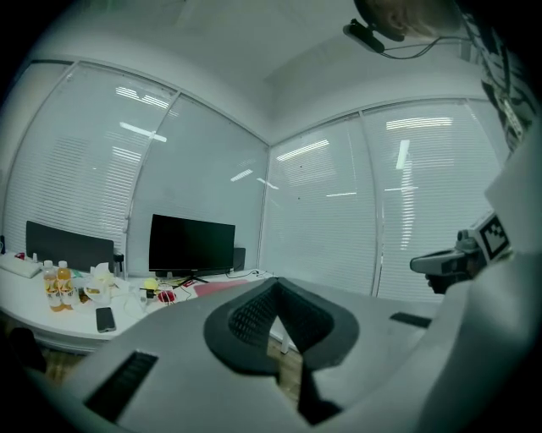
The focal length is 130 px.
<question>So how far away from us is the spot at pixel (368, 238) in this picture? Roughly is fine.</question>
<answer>~0.78 meters</answer>
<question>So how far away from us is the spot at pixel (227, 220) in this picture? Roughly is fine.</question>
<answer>~1.21 meters</answer>
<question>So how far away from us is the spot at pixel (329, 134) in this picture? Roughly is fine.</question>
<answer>~1.10 meters</answer>
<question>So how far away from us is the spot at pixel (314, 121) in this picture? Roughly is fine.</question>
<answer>~1.25 meters</answer>
